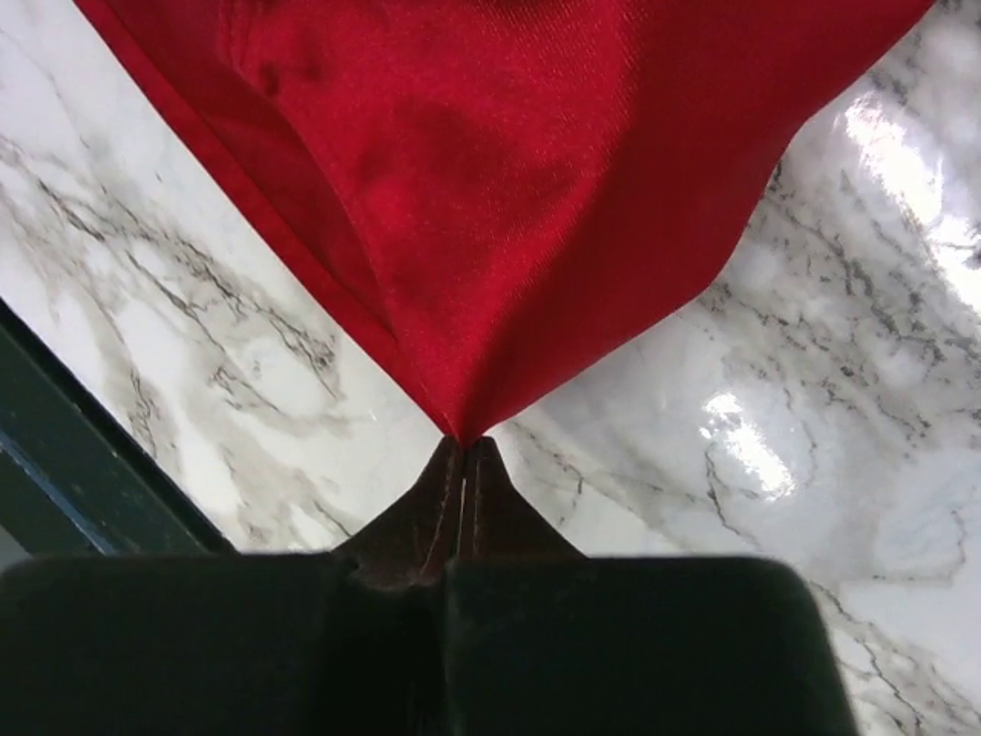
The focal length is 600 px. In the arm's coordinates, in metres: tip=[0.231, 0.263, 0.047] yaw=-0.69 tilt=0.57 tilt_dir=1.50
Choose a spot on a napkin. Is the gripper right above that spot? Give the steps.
Napkin: pixel (506, 184)
Where the gripper would land: (514, 392)
Gap right in the picture ≈ 0.008 m
Gap up in the picture ≈ 0.062 m
Picture right, in the arm's axes = (cos(yaw), sin(yaw)) = (cos(-0.69), sin(-0.69)) = (0.771, -0.637)
Picture up, in the arm's axes = (-sin(yaw), cos(yaw)) = (0.637, 0.771)
Move = gap right × picture right + gap up × picture up = 0.008 × (0.771, -0.637) + 0.062 × (0.637, 0.771) = (0.046, 0.043) m
Goal = tip + move = (0.231, 0.263) + (0.046, 0.043) = (0.277, 0.306) m
Length of the move = √(0.046² + 0.043²) = 0.063 m
Lined up (within 0.02 m)? 0.063 ≥ 0.02, so no
